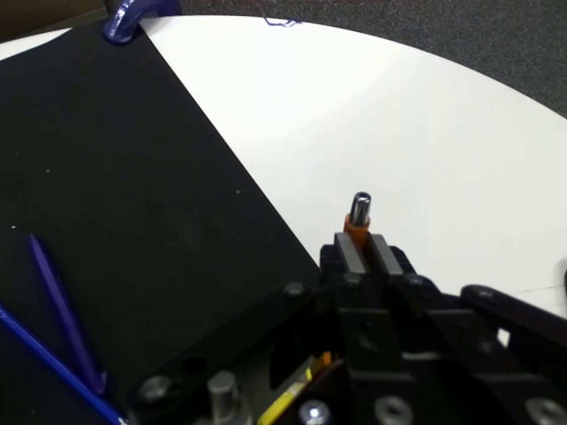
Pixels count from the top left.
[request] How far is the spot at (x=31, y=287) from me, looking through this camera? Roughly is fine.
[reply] About 32 cm from the camera.
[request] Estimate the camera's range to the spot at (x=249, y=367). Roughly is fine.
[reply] About 10 cm from the camera.
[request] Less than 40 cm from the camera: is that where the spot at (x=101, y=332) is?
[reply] yes
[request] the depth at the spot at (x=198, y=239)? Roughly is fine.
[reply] 35 cm.
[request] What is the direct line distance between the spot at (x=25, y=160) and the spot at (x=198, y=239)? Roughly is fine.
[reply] The distance is about 17 cm.
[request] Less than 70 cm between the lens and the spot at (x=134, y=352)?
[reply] yes
